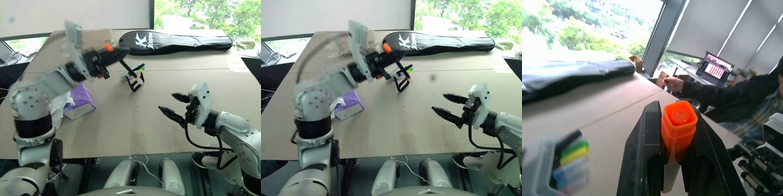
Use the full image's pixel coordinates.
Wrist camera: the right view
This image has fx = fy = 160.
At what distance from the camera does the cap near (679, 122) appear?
about 2.4 in
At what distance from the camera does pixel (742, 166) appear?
about 8.6 in
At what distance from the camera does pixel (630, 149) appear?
about 2.5 in
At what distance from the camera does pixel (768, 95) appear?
about 32.1 in
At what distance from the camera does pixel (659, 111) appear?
about 3.1 in
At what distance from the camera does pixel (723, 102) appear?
about 33.2 in
